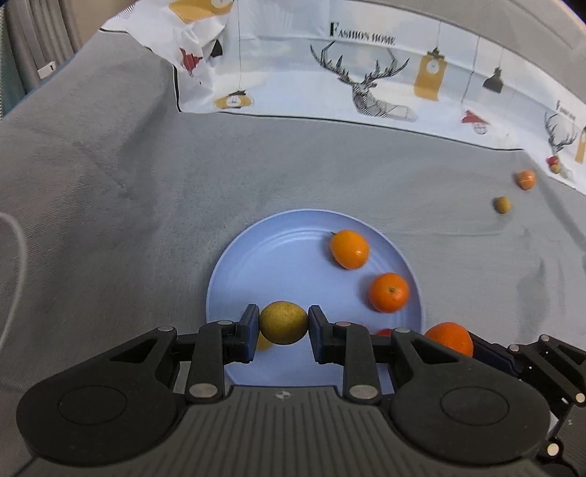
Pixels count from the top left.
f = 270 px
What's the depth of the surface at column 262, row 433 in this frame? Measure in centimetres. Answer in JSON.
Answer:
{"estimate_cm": 4.7}
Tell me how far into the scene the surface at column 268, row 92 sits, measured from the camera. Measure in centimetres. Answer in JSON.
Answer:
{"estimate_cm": 41.4}
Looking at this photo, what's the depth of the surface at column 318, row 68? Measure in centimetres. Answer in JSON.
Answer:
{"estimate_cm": 43.4}
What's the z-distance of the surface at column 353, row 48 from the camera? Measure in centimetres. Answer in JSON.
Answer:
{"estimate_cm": 39.6}
